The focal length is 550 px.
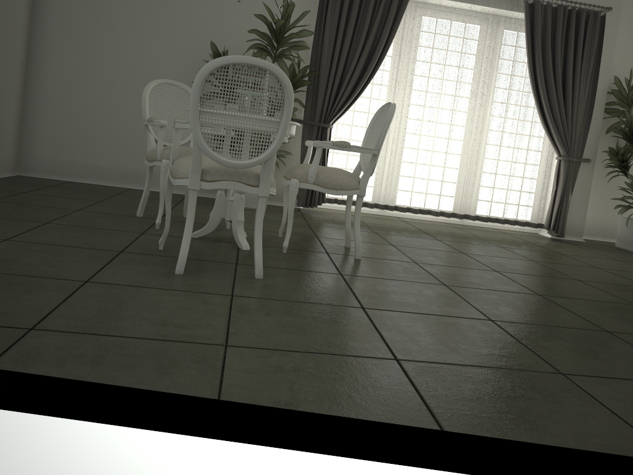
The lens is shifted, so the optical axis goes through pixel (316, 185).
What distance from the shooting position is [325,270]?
10.2 feet

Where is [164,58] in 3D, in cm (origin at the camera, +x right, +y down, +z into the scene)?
(-161, -135, 577)

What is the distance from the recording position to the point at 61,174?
5.75 meters

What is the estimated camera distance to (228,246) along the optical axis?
11.3 feet

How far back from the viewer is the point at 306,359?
178cm

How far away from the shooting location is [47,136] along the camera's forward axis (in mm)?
5705

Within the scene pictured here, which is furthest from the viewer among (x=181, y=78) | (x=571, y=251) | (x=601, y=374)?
(x=181, y=78)

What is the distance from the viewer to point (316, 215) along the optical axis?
5.60m

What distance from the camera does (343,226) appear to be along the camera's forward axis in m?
5.03

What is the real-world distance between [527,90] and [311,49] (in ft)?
8.21

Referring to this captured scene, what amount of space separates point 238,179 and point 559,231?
15.1 ft

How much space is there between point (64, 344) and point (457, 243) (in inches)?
150

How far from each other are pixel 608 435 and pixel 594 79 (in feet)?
18.1

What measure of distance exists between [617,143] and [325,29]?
11.9 feet

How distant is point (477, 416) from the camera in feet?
5.03

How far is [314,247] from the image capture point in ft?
12.5

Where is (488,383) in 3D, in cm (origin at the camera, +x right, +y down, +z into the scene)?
(56, 64, 178)

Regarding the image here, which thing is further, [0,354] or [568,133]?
[568,133]

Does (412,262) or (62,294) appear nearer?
(62,294)

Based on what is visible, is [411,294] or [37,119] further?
[37,119]

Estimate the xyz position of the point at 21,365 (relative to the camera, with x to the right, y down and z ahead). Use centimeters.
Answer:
(-80, 49, 148)

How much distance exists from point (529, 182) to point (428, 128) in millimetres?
1350

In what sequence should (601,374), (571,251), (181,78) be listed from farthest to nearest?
(181,78) → (571,251) → (601,374)
